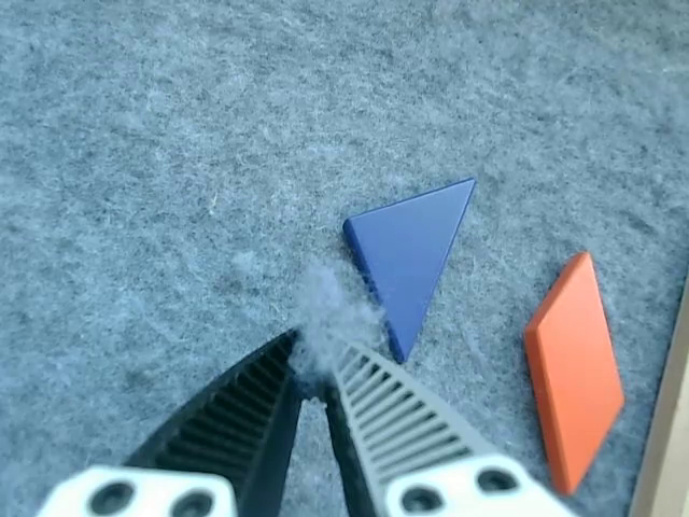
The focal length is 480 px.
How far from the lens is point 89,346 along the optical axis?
0.443 ft

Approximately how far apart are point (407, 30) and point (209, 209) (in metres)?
0.096

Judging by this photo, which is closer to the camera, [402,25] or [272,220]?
[272,220]

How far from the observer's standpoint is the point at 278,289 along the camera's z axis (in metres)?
0.145

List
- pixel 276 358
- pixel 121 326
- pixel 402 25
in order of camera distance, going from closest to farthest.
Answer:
1. pixel 276 358
2. pixel 121 326
3. pixel 402 25

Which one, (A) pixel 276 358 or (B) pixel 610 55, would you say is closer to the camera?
(A) pixel 276 358

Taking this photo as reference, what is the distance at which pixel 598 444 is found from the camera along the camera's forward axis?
14.1cm

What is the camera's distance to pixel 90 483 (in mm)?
70

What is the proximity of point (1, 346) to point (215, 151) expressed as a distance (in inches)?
3.18

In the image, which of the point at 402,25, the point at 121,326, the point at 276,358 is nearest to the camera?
the point at 276,358

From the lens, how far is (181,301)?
0.141 meters

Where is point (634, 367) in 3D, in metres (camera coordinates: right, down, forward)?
(0.093, 0.034, 0.156)

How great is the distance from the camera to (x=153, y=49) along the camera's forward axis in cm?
15.9

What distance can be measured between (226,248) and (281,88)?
0.188 ft

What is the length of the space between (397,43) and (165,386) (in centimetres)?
13.6

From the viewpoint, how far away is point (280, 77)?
0.534 ft

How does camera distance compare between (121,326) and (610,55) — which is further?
(610,55)

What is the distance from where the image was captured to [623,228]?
167 millimetres

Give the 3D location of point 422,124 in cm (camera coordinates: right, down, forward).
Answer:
(2.7, -4.6, 16.6)

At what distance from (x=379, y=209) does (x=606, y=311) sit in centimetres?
8.2

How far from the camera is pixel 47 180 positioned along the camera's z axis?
144 mm

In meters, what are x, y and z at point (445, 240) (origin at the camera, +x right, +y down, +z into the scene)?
(0.031, -0.006, 0.148)
